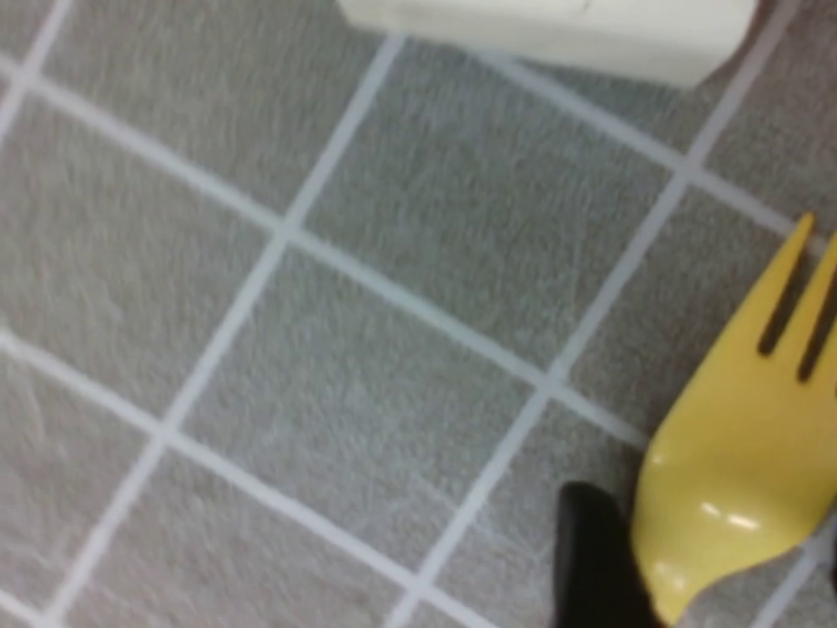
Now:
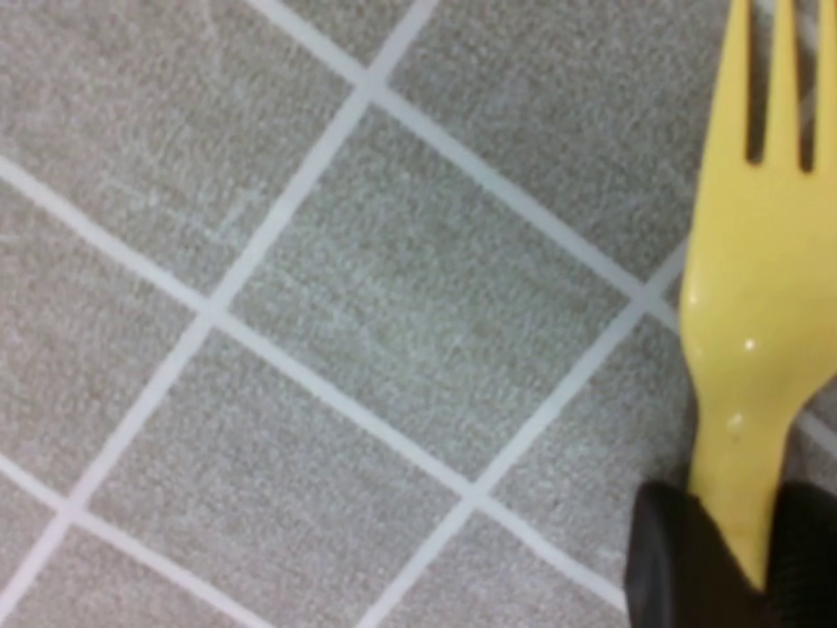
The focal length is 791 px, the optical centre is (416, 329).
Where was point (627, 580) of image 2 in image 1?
on the gripper
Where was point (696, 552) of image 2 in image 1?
on the gripper
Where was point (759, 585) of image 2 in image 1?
on the gripper
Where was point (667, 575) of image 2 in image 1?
on the gripper
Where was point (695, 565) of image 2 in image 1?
on the gripper
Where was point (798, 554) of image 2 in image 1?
on the gripper
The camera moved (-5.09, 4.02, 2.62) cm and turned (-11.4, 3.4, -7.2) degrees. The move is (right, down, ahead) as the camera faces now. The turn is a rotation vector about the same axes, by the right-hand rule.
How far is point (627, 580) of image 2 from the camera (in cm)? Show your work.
Same point in image 1: it moves with the camera, so can't triangulate
Depth by eye ≈ 11.9 cm
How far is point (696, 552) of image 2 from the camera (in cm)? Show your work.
Same point in image 1: it moves with the camera, so can't triangulate
Depth by eye ≈ 9.4 cm
